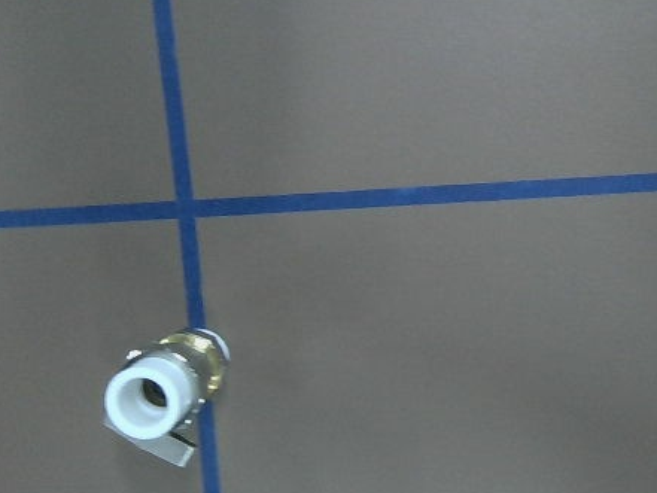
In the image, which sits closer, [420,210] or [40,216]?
[420,210]

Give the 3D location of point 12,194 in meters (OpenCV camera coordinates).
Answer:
(-0.178, -0.029, 0.403)

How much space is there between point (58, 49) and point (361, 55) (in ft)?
0.548

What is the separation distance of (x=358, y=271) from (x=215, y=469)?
0.143m

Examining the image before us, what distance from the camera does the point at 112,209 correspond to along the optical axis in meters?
0.397

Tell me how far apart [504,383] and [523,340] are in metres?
0.027

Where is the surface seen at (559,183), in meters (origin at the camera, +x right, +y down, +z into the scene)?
(0.125, -0.034, 0.368)

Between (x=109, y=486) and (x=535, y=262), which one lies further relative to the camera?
(x=109, y=486)

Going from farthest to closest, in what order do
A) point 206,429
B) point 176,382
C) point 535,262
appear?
point 206,429 → point 535,262 → point 176,382

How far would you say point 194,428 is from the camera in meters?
0.399

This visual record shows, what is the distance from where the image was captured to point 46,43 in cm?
39.6

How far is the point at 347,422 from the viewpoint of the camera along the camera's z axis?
0.388 metres

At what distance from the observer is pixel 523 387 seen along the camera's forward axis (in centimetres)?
37.6

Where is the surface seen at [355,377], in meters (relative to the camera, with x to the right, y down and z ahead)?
(0.015, 0.075, 0.387)

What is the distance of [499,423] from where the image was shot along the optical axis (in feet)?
1.242

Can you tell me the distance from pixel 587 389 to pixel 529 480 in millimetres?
62

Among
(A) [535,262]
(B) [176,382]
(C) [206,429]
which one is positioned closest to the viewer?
(B) [176,382]

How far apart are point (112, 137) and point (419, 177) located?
0.172m

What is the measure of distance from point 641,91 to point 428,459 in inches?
9.19

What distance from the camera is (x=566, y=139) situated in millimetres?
367

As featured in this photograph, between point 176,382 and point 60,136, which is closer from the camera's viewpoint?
point 176,382

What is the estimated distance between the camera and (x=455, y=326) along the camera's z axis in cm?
37.9

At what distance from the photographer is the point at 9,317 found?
16.04 inches
